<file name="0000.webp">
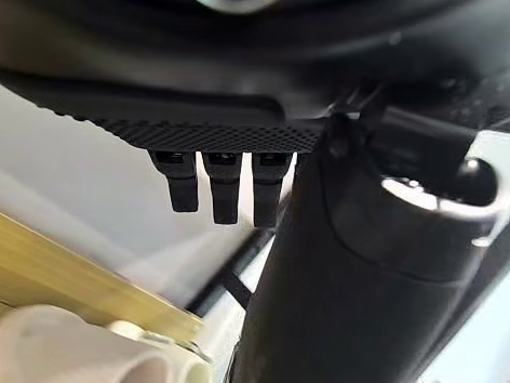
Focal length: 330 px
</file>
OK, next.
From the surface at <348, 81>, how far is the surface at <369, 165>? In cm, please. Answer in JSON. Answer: {"answer_cm": 1.5}
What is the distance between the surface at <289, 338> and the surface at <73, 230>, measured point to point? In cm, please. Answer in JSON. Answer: {"answer_cm": 38.7}
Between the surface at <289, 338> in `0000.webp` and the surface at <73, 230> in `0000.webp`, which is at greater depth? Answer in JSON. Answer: {"answer": "surface at <73, 230> in `0000.webp`"}
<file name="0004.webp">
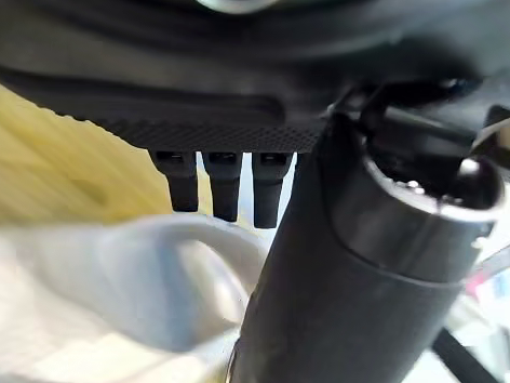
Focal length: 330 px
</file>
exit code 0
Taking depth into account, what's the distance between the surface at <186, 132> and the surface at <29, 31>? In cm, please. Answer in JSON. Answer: {"answer_cm": 3.1}
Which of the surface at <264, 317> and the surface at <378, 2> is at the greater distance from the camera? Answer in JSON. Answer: {"answer": "surface at <264, 317>"}
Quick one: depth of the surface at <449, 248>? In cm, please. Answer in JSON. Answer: {"answer_cm": 5.7}
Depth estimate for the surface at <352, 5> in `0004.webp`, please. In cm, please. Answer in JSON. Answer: {"answer_cm": 4.7}
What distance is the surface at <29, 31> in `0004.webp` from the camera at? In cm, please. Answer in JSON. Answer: {"answer_cm": 5.0}
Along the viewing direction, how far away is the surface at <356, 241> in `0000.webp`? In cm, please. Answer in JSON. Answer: {"answer_cm": 6.1}
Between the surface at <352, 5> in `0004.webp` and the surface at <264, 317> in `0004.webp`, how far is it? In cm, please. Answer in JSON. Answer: {"answer_cm": 6.6}
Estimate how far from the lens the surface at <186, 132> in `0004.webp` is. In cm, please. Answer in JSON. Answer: {"answer_cm": 7.2}
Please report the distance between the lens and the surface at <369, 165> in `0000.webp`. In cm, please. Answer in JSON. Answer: {"answer_cm": 5.8}
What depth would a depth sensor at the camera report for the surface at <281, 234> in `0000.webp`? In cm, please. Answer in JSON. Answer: {"answer_cm": 7.4}
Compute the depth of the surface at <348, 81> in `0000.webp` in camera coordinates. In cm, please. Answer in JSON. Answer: {"answer_cm": 5.6}
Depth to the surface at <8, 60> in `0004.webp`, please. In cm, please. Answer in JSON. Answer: {"answer_cm": 5.3}
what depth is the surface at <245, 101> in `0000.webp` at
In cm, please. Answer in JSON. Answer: {"answer_cm": 6.1}
